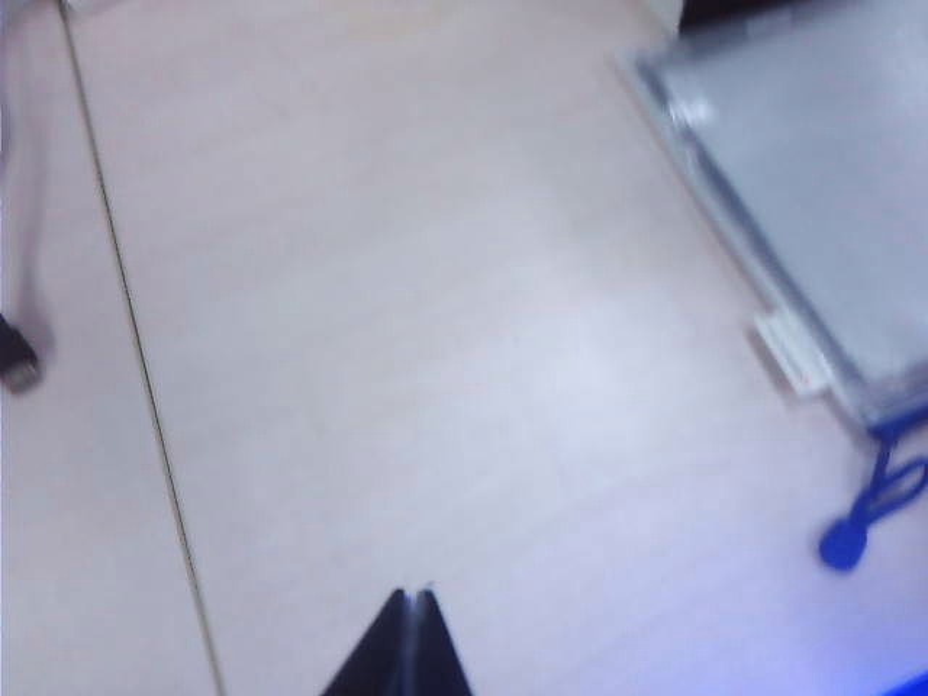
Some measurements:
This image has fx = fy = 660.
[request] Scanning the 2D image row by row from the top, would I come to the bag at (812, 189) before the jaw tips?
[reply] yes
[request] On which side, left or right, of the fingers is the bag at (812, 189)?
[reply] right
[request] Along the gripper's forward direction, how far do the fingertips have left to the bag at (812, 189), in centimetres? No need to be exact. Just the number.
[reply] 26
